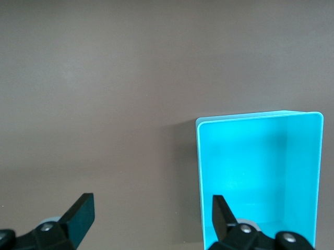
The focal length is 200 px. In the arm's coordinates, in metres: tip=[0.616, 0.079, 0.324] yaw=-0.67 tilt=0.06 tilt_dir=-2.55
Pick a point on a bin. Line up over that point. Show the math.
Bin: at (259, 177)
Where the gripper would land: (164, 127)
Offset right in the picture ≈ 0.240 m
Offset up in the picture ≈ -0.135 m
Picture right, in the arm's axes = (cos(yaw), sin(yaw)) = (cos(-0.67), sin(-0.67)) = (0.784, -0.621)
Picture up, in the arm's axes = (-sin(yaw), cos(yaw)) = (0.621, 0.784)
Move = offset right * picture right + offset up * picture up = 0.240 * (0.784, -0.621) + (-0.135) * (0.621, 0.784) = (0.104, -0.255) m
Goal = tip + move = (0.616, 0.079) + (0.104, -0.255) = (0.720, -0.176) m
Distance to move = sqrt(0.104^2 + (-0.255)^2) = 0.275 m
Lined up before moving (within 0.02 m)? 0.275 >= 0.02, so no
